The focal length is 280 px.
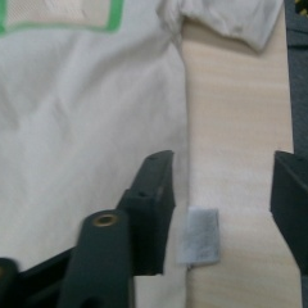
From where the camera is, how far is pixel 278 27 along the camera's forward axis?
0.203m

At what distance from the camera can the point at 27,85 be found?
197 millimetres

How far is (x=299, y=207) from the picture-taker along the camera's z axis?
7.3 centimetres

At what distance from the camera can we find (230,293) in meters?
0.132

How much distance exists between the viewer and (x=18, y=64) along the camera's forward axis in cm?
20.5

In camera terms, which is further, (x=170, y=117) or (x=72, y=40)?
(x=72, y=40)

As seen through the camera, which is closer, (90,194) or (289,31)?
(90,194)

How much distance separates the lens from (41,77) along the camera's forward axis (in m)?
0.198

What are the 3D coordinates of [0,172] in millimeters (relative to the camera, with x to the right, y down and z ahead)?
(-85, 11, 172)

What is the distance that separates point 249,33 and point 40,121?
0.158 meters

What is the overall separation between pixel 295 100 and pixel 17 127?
0.993 meters

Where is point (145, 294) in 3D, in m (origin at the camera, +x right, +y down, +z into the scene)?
(-0.004, 0.068, 0.137)

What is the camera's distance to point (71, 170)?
0.168 metres

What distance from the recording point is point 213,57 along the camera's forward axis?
194 mm

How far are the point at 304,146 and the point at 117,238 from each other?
38.12 inches

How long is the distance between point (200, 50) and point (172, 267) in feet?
0.478

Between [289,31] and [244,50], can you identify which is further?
[289,31]

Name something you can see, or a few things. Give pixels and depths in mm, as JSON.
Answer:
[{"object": "small white tag", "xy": [198, 235], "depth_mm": 145}, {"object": "hem", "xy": [182, 170], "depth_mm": 161}]
